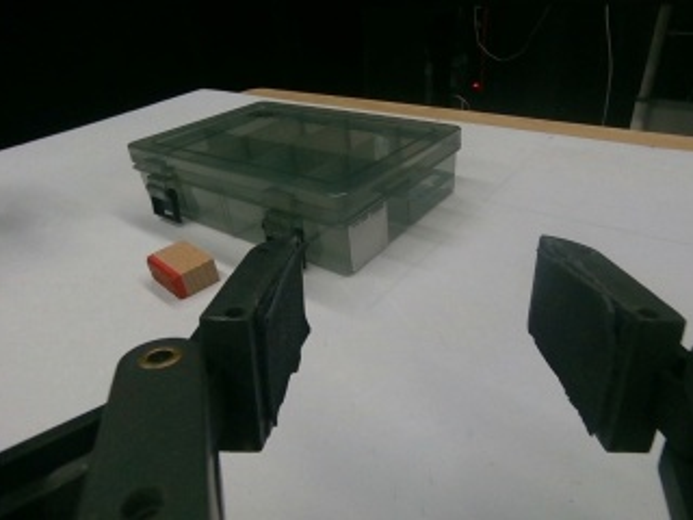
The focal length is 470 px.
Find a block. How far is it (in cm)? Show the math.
Location: (182, 267)
Opposite edges: (159, 280), (208, 256)
Size in the image = sqrt((208 - 159)^2 + (280 - 256)^2) = 55 px
True size: about 2.8 cm
Depth = focal length * true size / size in the image = 470 * 2.8 / 55 = 23.9 cm
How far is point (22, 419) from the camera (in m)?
0.189
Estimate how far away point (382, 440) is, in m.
0.170
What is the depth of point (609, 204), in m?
0.309
